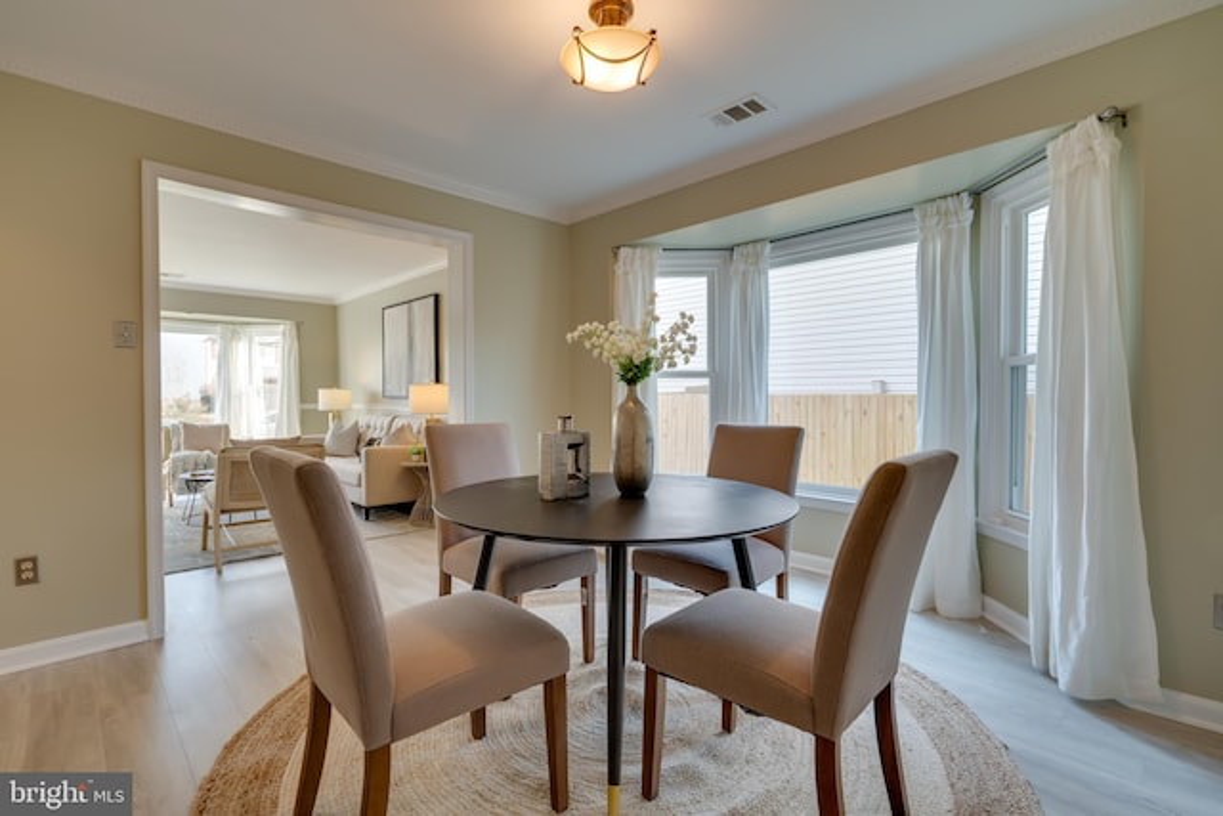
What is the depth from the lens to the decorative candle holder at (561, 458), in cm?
174.6
